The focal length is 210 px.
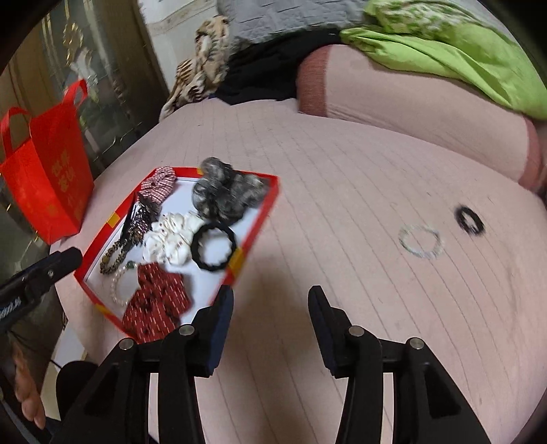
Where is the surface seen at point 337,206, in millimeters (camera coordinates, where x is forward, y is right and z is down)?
(272, 91, -40)

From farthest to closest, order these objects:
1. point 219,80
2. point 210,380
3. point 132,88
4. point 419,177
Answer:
point 132,88 > point 219,80 > point 419,177 > point 210,380

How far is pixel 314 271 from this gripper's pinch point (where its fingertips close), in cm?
10.3

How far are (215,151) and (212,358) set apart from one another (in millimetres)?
426

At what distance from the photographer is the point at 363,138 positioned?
1.235 feet

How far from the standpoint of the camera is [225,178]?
0.27m

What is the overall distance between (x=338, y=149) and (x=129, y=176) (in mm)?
500

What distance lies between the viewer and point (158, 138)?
55.8 cm

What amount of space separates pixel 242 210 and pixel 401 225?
0.21 m

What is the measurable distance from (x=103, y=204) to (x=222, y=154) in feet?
1.05

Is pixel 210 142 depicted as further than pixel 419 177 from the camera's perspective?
Yes

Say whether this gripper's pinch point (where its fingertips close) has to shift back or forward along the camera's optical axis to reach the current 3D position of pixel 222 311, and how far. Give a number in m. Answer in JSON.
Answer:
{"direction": "back", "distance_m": 0.036}

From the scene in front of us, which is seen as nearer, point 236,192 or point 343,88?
point 236,192

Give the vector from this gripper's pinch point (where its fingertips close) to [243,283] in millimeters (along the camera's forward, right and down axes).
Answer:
(94, -30, 16)

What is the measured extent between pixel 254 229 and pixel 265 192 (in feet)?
0.18

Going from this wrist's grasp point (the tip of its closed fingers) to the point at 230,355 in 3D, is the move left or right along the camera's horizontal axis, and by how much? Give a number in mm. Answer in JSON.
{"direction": "left", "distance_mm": 39}

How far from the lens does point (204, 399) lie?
14.7cm

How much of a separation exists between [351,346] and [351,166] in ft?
1.04

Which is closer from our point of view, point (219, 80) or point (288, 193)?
point (288, 193)

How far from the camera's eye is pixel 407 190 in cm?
27.0

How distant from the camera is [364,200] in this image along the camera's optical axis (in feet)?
0.89

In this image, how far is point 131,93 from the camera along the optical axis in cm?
73.7

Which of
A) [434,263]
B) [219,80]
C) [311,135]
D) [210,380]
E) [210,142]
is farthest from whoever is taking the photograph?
[219,80]

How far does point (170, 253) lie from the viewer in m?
0.22

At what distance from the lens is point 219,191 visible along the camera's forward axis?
25.1 centimetres

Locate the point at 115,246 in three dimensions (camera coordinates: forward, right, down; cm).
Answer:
(26.9, -24.7, 1.7)

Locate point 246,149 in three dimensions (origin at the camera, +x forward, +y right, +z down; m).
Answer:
(0.400, -0.048, -0.176)
